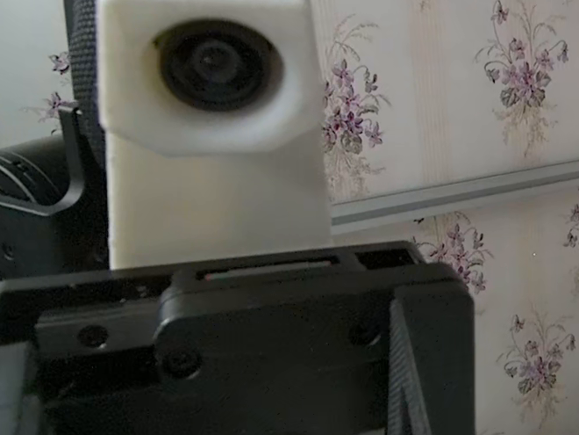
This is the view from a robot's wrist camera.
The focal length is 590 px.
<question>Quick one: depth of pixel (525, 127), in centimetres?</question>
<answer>68.8 centimetres from the camera.</answer>
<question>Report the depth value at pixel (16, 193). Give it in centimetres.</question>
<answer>26.1 centimetres or so.</answer>
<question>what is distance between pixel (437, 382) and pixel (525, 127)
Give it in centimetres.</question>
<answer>About 63.0 centimetres, straight-line.</answer>
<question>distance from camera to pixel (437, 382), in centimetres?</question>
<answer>I'd say 12.8 centimetres.</answer>
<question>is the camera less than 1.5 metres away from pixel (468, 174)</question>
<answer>yes</answer>
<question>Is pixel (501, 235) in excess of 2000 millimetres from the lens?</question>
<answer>no</answer>
